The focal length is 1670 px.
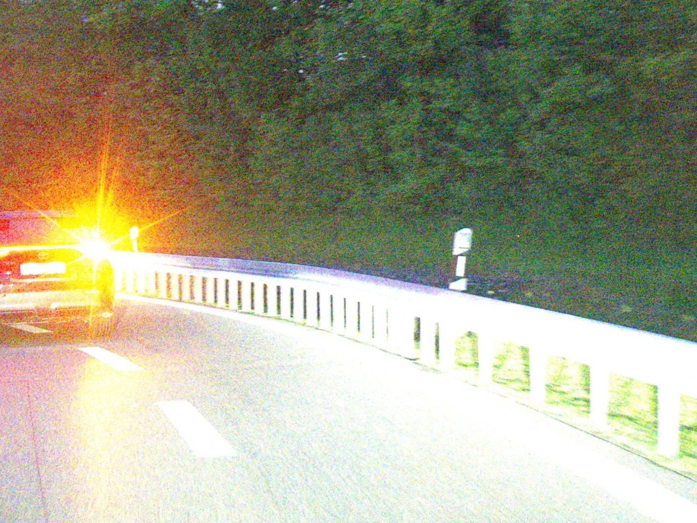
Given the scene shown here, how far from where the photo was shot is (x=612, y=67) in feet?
70.3

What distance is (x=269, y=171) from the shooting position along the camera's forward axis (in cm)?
3412

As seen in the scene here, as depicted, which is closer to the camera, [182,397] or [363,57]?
[182,397]

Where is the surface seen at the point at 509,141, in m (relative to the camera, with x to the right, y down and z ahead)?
(2.41, -1.77, 24.93)

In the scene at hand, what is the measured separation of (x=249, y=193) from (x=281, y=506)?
26.7m

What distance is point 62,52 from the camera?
42.7 meters

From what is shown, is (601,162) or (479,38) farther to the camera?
(479,38)

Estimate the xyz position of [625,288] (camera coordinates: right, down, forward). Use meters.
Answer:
(2.85, 0.28, 17.17)

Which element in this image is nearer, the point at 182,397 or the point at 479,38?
the point at 182,397

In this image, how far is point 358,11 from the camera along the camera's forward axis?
34.8 metres

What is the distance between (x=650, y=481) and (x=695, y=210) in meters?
10.6

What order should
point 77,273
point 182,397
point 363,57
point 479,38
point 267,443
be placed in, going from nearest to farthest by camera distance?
point 267,443 → point 182,397 → point 77,273 → point 479,38 → point 363,57

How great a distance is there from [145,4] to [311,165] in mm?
8178

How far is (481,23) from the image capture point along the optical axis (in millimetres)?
27286

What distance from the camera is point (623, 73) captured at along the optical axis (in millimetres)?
21491

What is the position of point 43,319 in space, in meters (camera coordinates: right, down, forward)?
(-3.47, 0.66, 19.08)

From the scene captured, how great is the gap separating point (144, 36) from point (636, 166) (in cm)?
2082

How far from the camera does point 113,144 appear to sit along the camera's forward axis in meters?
41.5

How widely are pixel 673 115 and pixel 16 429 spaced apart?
10.1 meters

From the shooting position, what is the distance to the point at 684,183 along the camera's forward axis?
1966 centimetres

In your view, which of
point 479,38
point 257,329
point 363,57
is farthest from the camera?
point 363,57

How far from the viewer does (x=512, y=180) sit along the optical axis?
25192 mm

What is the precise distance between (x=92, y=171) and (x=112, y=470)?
31877 mm
